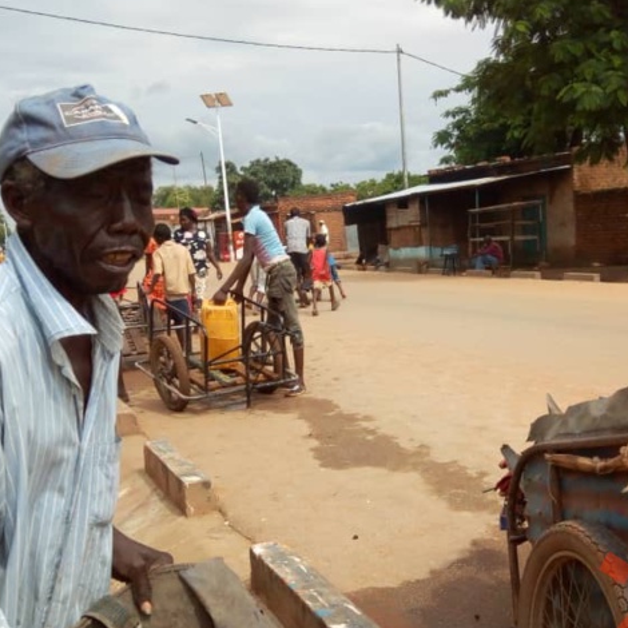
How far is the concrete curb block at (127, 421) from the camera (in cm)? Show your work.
Edge pixels: (118, 399), (126, 437)
Physical size ≈ 33.6 cm
Size in pixels = √((126 - 118)² + (437 - 399)²) = 39 px
Focal length ≈ 860 px
Distance = focal length × physical size / size in pixels = 860 × 33.6 / 39 = 740.9 cm
